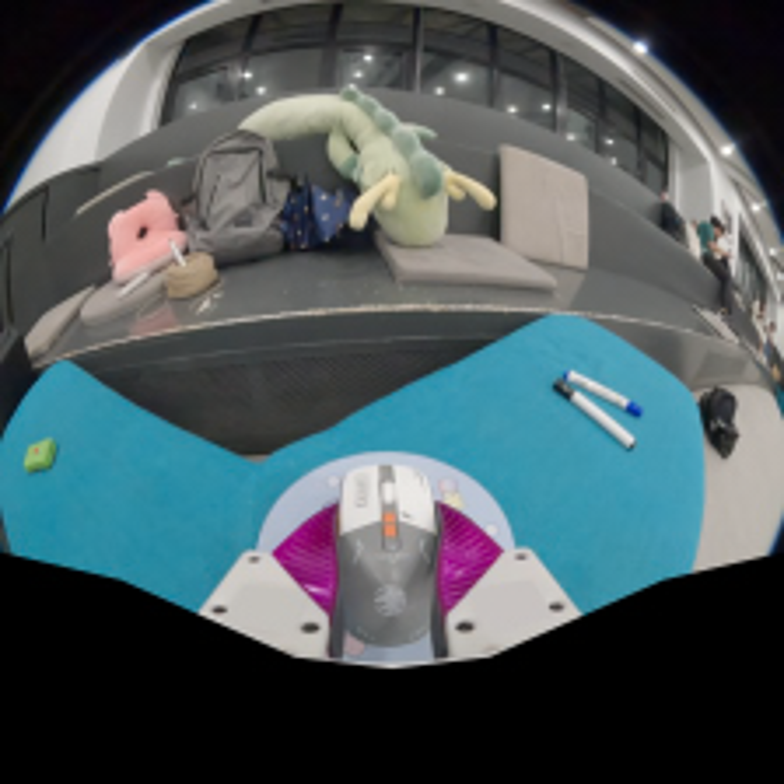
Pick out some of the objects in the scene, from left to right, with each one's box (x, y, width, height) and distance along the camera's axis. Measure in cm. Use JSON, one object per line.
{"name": "gray backpack", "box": [182, 130, 108, 136], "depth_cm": 65.2}
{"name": "green dragon plush toy", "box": [238, 88, 259, 160], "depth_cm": 62.0}
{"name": "dark blue patterned bag", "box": [280, 178, 77, 74], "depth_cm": 75.6}
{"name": "gray seat cushion", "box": [374, 231, 182, 59], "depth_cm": 75.5}
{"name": "gray seat cushion", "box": [500, 147, 88, 123], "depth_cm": 91.7}
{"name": "whiteboard marker", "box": [553, 378, 84, 70], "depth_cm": 36.4}
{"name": "whiteboard marker", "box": [564, 371, 80, 45], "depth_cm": 36.1}

